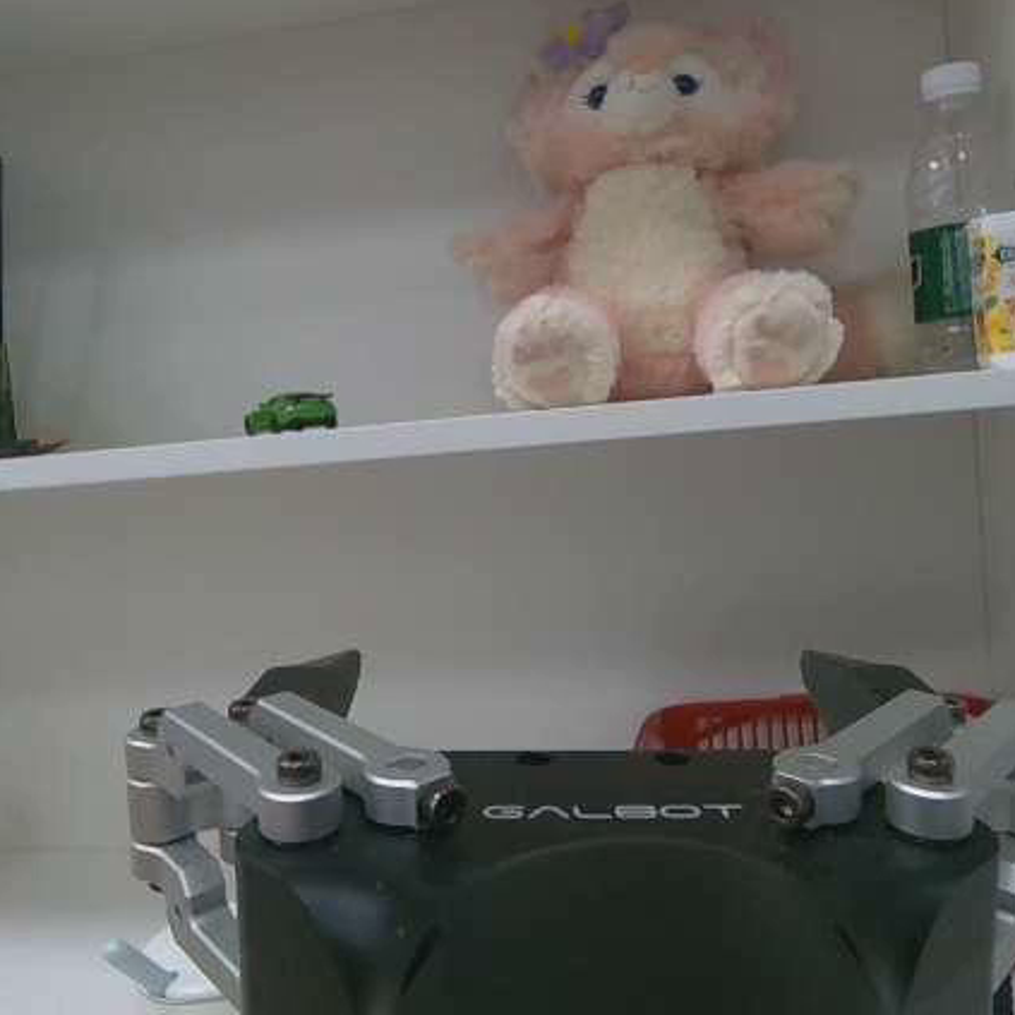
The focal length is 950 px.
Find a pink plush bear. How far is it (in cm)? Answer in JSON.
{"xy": [644, 284], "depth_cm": 56.2}
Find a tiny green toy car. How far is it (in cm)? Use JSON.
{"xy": [298, 409], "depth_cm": 56.2}
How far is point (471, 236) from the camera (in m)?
0.61
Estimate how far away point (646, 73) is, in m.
0.58
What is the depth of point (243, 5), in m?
0.70
